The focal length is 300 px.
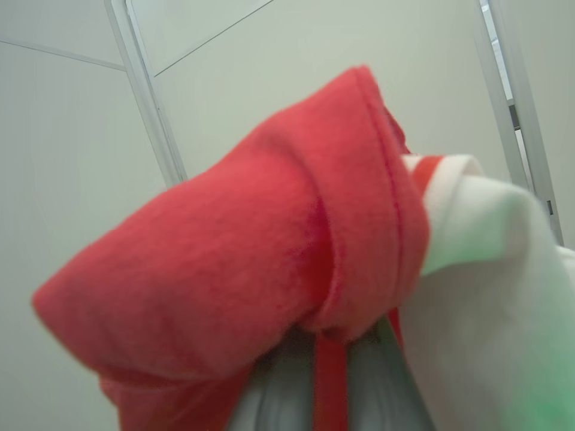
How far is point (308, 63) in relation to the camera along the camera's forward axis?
0.82 metres

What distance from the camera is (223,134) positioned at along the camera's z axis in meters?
1.00

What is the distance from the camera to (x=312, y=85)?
827 millimetres

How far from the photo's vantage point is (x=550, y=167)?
599mm

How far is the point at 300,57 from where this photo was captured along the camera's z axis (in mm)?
830

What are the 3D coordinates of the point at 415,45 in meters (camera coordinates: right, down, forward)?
(0.317, -0.425, 0.692)

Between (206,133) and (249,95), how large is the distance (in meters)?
0.21

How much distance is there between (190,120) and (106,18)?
0.37m

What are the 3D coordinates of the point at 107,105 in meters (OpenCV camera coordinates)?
(-0.523, -0.321, 0.902)

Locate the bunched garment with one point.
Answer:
(272, 257)

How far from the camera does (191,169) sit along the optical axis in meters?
1.07

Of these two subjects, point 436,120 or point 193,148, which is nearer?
point 436,120

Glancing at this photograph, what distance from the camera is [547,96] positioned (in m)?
0.58

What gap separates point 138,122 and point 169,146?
11.6cm

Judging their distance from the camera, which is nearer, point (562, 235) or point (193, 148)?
point (562, 235)

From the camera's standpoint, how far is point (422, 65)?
693 millimetres

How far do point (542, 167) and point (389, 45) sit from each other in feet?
1.56
